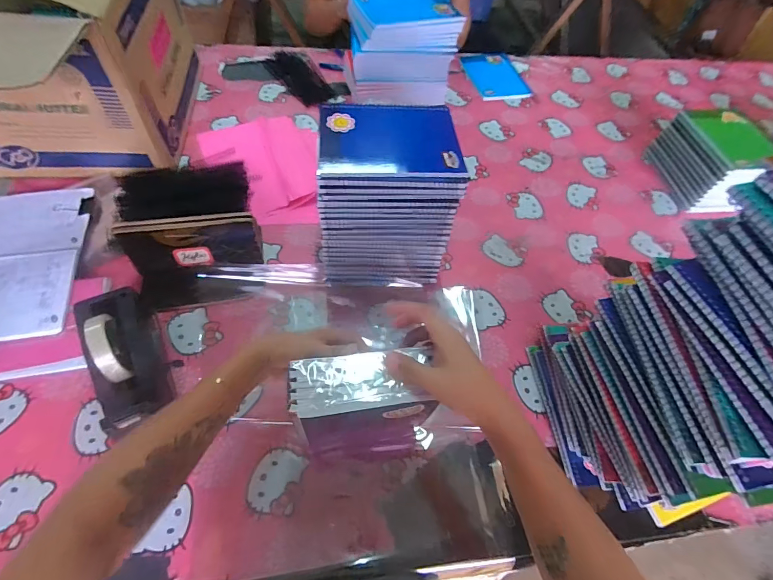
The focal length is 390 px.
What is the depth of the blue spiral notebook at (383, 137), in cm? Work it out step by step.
Endpoints: (319, 142), (459, 142)
Real span ~ 19.6 cm
Span in pixels = 459 - 319 = 140 px
Distance = focal length * real span / span in pixels = 390 * 19.6 / 140 = 54.6 cm
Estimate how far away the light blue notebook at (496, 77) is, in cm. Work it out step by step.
Endpoints: (460, 57), (532, 95)
Real span ~ 22.9 cm
Span in pixels = sqrt((532 - 460)**2 + (95 - 57)**2) = 81 px
Distance = focal length * real span / span in pixels = 390 * 22.9 / 81 = 110.3 cm
